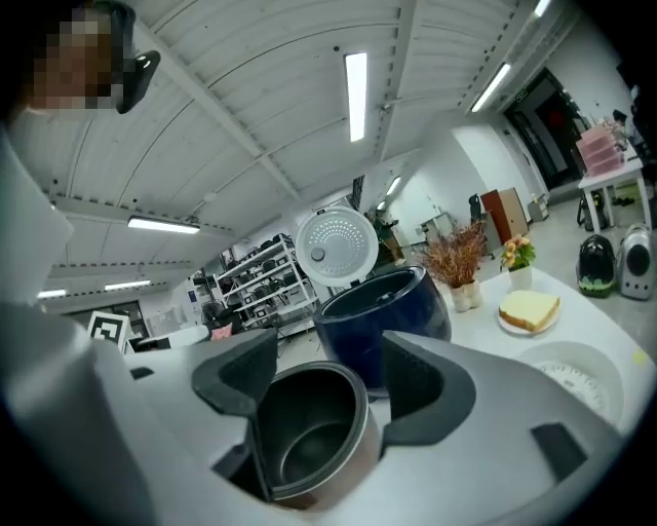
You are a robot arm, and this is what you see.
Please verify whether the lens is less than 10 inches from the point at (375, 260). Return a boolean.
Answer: False
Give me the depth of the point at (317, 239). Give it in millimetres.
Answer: 500 millimetres
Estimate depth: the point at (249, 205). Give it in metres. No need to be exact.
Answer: 2.94 metres
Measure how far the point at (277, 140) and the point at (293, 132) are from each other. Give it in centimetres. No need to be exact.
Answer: 24 centimetres
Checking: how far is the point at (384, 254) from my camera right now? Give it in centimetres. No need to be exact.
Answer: 454 centimetres
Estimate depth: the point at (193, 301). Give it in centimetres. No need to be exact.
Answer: 486 centimetres
